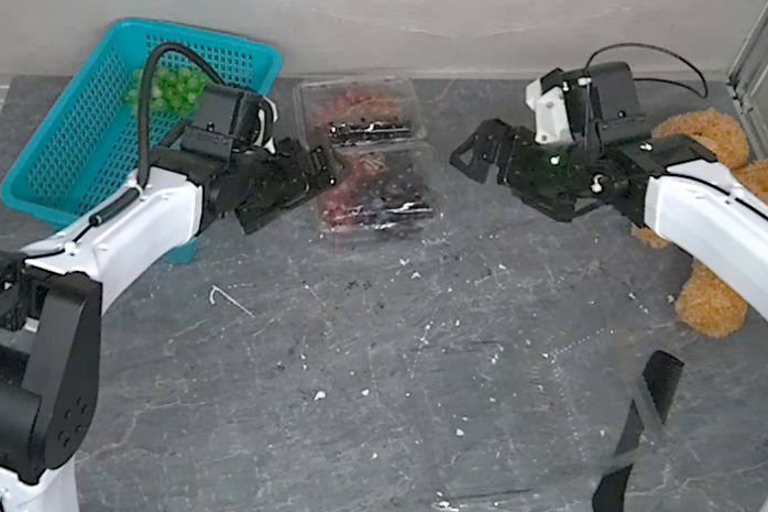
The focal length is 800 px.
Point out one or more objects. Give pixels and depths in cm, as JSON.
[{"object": "black knife", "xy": [661, 373], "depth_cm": 94.7}]
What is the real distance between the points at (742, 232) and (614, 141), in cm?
16.9
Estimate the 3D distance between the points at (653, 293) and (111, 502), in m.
0.68
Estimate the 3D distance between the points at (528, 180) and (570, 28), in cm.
45.2
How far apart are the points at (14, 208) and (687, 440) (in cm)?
82.2
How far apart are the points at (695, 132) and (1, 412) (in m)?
0.88
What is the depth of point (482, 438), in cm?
88.9
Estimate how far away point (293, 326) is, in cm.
97.2
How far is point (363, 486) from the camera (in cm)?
85.2
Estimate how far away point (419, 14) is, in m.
1.18
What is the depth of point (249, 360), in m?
0.94
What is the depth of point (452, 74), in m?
1.25
